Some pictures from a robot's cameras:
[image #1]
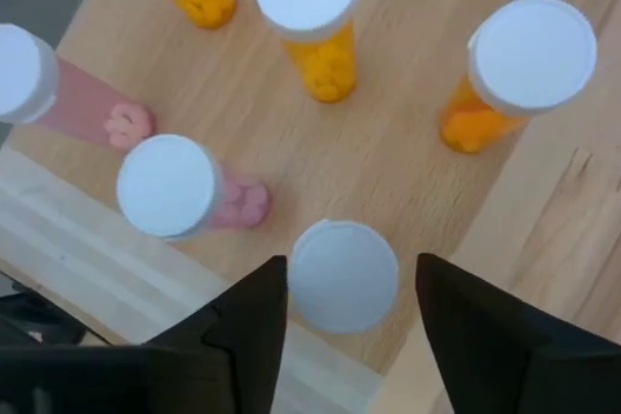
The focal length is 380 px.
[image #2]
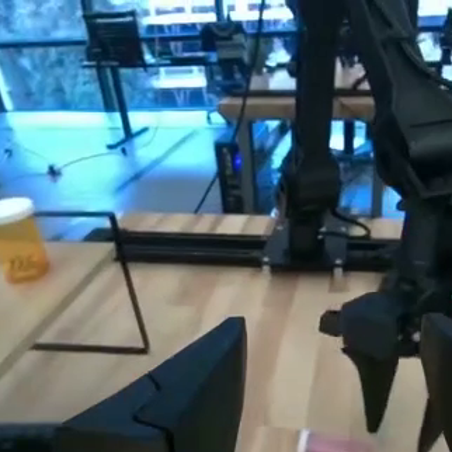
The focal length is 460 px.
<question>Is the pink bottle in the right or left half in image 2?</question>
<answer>right</answer>
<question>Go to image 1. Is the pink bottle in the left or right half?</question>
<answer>left</answer>
